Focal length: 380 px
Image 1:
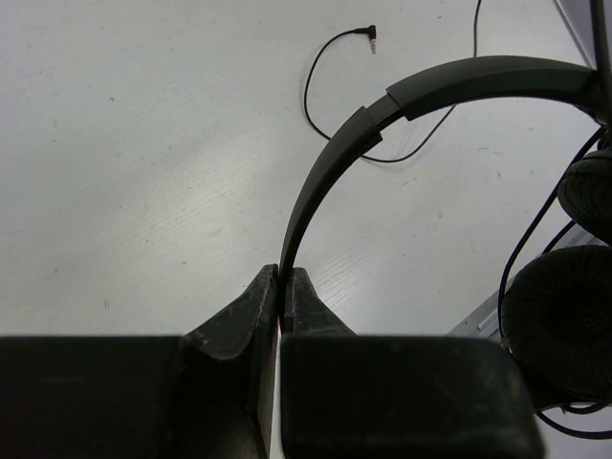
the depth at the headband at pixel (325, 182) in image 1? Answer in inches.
4

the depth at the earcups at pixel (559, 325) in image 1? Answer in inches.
6

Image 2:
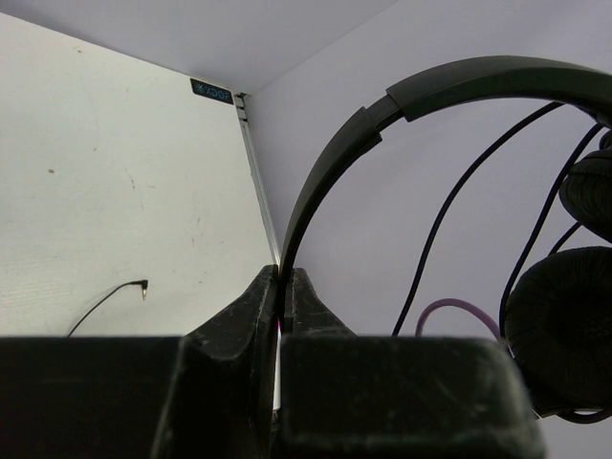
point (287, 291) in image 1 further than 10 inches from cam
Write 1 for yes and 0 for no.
0

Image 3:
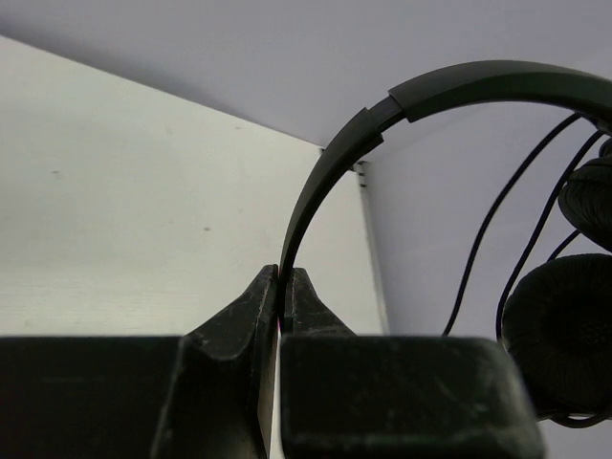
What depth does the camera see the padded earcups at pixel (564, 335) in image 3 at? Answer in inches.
6

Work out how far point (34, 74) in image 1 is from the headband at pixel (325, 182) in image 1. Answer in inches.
12

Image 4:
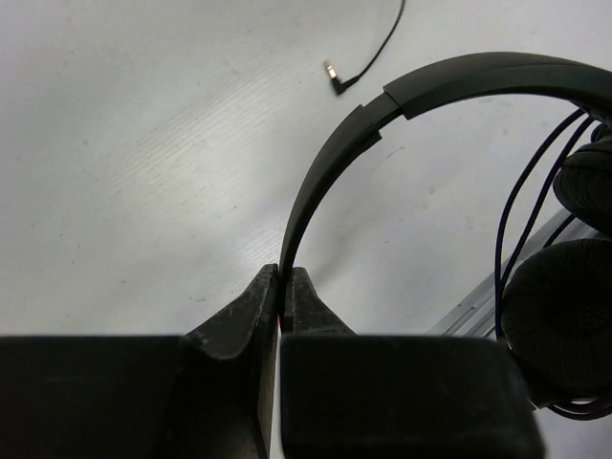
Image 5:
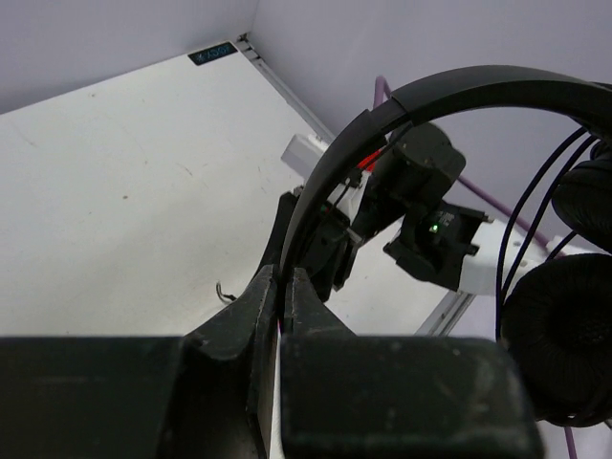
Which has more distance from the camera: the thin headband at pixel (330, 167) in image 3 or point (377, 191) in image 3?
point (377, 191) in image 3

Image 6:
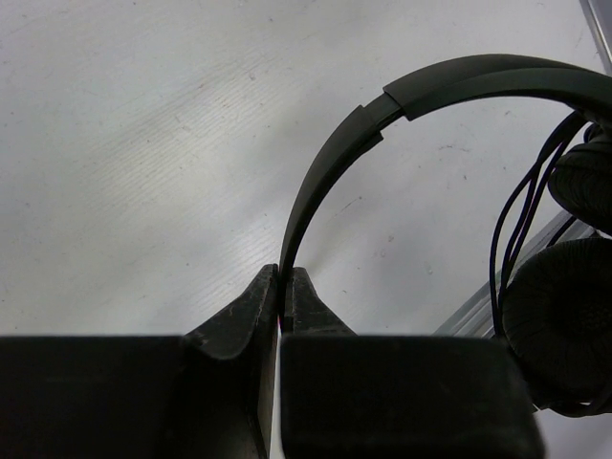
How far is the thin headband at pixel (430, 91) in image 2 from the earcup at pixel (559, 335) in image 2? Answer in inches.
5

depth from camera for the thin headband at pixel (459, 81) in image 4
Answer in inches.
4

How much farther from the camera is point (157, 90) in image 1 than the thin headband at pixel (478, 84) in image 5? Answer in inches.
9

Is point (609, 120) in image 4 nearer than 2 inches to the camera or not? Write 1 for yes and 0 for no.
0

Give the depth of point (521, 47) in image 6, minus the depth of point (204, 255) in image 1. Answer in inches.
2

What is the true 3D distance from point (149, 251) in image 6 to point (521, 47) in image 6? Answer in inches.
16

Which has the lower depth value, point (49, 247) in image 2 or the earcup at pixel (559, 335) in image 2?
earcup at pixel (559, 335) in image 2

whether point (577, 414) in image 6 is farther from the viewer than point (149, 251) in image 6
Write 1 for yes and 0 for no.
0

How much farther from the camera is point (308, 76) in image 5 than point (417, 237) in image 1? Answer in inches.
16

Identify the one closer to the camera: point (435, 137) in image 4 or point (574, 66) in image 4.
point (574, 66) in image 4

